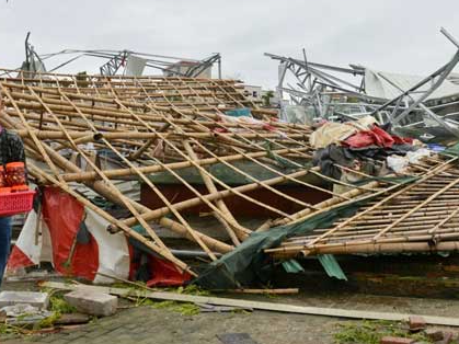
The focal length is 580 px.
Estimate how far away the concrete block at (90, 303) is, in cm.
409.8
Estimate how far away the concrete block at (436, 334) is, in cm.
322.7
